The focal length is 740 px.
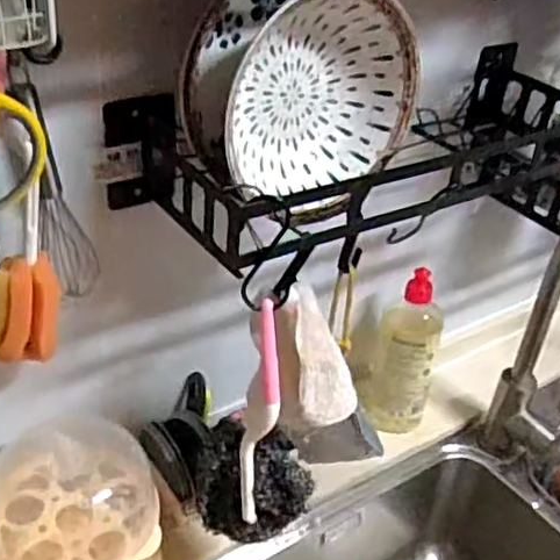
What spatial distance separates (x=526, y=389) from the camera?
2.883ft

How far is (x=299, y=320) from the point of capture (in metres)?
0.56

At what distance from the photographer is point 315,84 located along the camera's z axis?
58.2cm

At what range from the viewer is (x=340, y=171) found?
1.981 ft

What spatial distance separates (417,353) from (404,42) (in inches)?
15.48

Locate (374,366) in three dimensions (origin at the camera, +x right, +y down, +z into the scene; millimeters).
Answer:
(116, 106, 902)

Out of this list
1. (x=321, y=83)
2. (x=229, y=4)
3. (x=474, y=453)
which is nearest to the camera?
(x=229, y=4)

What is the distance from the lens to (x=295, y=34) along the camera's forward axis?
547 millimetres

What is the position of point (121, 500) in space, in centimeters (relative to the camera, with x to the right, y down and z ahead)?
(-13.4, 18.7, 62.3)

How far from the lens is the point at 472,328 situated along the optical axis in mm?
1075

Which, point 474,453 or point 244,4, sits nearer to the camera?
point 244,4

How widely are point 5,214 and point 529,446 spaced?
25.83 inches

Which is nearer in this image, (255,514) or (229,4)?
(229,4)

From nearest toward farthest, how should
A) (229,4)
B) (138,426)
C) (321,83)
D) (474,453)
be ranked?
(229,4) < (321,83) < (138,426) < (474,453)

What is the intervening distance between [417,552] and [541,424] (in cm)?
26.0

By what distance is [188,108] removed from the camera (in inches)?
20.64

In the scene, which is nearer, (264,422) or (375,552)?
(264,422)

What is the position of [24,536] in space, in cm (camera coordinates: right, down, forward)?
(-21.3, 21.4, 61.5)

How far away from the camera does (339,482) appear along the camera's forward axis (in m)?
0.84

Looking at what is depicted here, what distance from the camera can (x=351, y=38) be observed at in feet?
1.85

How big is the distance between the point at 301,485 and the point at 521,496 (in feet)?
1.28

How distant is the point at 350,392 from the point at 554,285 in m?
0.32

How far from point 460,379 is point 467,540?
23.8 centimetres
